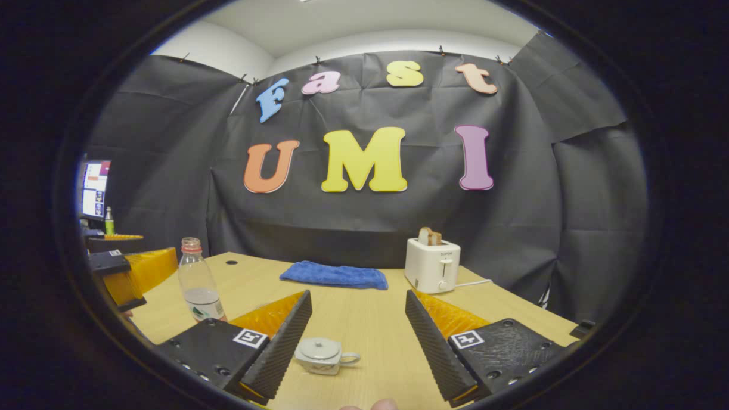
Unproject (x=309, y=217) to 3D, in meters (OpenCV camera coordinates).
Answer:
(-0.238, 0.059, 0.788)

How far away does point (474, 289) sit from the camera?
481mm

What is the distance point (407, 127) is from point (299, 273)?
79.4cm

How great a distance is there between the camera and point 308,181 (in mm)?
813

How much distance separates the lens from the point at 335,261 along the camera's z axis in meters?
0.760

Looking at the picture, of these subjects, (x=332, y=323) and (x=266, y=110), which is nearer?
(x=332, y=323)

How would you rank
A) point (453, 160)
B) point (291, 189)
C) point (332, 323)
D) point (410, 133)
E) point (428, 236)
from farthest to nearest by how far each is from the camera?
point (291, 189)
point (410, 133)
point (453, 160)
point (428, 236)
point (332, 323)

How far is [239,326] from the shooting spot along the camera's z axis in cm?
6.9

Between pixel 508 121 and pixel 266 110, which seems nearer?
pixel 508 121

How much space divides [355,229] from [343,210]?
100mm

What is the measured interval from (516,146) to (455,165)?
34.7cm

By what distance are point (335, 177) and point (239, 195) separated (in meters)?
0.550

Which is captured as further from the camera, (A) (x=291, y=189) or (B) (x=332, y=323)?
(A) (x=291, y=189)

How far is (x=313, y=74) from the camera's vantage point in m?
0.932

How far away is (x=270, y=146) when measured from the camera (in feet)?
2.911

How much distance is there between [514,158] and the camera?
602mm

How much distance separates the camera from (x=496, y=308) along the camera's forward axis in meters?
0.330

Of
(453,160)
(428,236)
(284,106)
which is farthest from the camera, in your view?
(284,106)

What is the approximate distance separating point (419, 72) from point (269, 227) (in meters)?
1.222

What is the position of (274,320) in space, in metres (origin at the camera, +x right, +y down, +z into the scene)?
(-0.057, 0.083, 0.089)

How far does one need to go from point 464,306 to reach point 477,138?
0.694 metres

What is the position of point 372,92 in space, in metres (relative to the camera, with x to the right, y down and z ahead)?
(0.044, -0.659, 0.820)

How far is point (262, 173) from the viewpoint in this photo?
2.834 feet
